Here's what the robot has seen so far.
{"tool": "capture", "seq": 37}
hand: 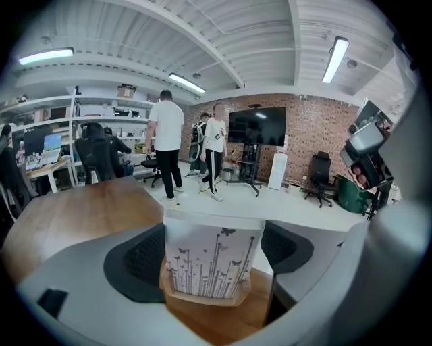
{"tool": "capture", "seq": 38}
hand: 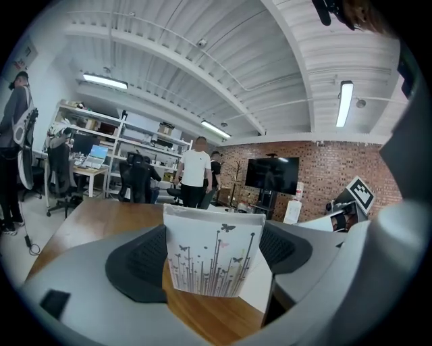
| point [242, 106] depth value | 2.2 meters |
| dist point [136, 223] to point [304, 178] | 3.2 meters |
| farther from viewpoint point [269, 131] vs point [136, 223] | Point [269, 131] |
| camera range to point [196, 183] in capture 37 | 2.3 meters |
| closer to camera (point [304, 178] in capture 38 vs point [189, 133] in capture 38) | Point [304, 178] in capture 38 |
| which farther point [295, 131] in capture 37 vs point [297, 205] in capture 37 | Point [295, 131] in capture 37 |
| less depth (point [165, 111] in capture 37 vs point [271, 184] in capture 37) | Point [165, 111] in capture 37 |
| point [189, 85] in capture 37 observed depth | 2.2 meters |
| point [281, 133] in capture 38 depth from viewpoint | 2.8 meters |
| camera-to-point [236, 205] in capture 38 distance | 3.5 meters |
